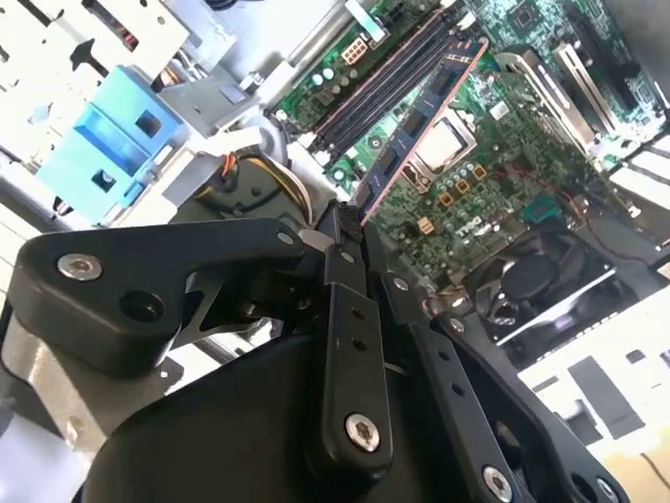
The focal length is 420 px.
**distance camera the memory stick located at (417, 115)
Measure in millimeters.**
Estimated at 158 millimetres.

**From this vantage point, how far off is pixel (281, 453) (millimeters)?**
Approximately 62 millimetres.

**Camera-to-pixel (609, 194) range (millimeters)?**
The depth is 316 millimetres.

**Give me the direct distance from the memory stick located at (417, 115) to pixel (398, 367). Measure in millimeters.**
About 104 millimetres.

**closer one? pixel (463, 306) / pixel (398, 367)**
Looks like pixel (398, 367).

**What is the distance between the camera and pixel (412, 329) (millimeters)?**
Its depth is about 96 millimetres.

